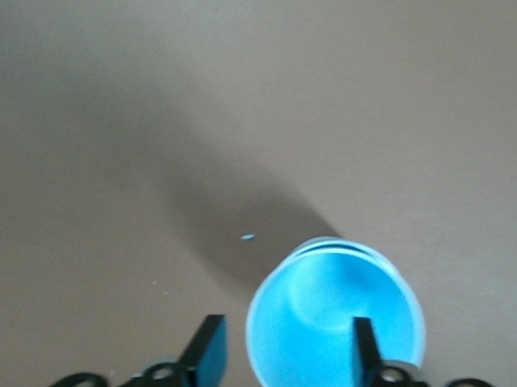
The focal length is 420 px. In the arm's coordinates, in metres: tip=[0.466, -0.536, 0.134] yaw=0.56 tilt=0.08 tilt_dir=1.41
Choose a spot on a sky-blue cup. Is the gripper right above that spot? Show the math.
Sky-blue cup: pixel (311, 346)
Where the gripper would land: (289, 282)
Gap right in the image ≈ 0.013 m
Gap up in the image ≈ -0.039 m
Image right, in the arm's axes = (cos(yaw), sin(yaw)) = (cos(0.56), sin(0.56)) = (0.847, 0.531)
Image up, in the arm's axes = (-sin(yaw), cos(yaw)) = (-0.531, 0.847)
Move = gap right * image right + gap up * image up = 0.013 * (0.847, 0.531) + (-0.039) * (-0.531, 0.847) = (0.032, -0.026) m
New position = tip + move = (0.466, -0.536) + (0.032, -0.026) = (0.498, -0.562) m
Distance to move = sqrt(0.032^2 + (-0.026)^2) = 0.041 m
Lined up (within 0.02 m)? 0.041 >= 0.02, so no
